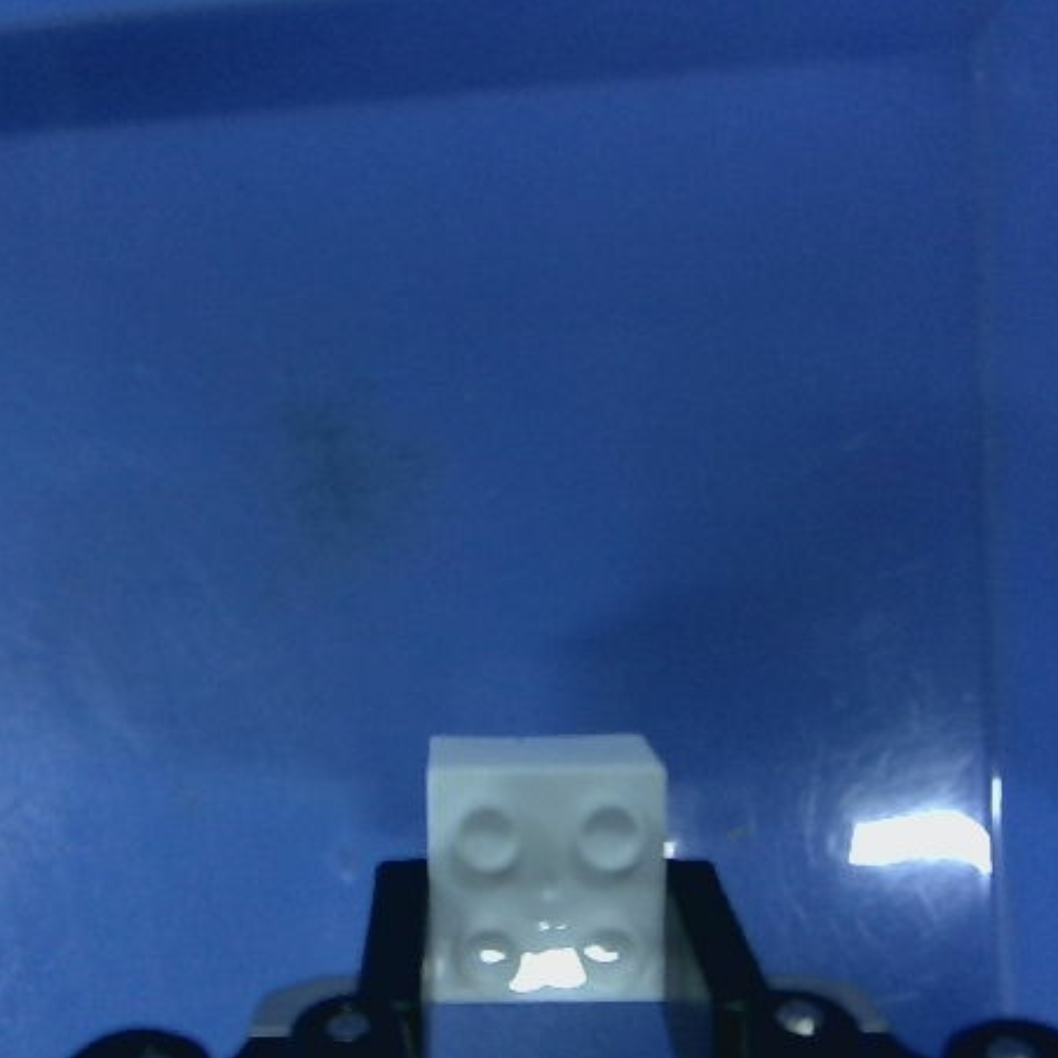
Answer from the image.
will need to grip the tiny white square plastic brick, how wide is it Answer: 1.2 in
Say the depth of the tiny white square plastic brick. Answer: 5.8 in
